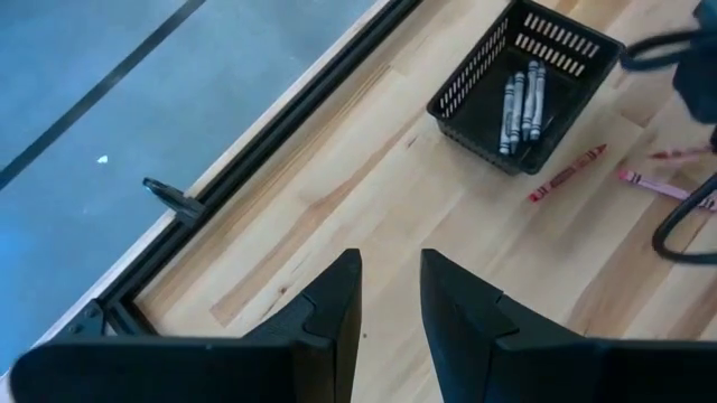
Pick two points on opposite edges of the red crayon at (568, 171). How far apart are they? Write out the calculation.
True size ≈ 9.3 cm
Edge pixels: (530, 200), (605, 144)
Size in the image = √((605 − 530)² + (200 − 144)²) = 94 px
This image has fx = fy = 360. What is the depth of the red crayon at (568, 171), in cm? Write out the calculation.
Distance from the camera = focal length × true size / size in the image = 360 × 9.3 / 94 = 35.6 cm
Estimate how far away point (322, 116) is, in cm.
40.1
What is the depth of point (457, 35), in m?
0.408
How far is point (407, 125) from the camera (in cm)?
38.6
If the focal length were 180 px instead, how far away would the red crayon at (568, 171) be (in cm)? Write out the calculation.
Distance from the camera = focal length × true size / size in the image = 180 × 9.3 / 94 = 17.8 cm
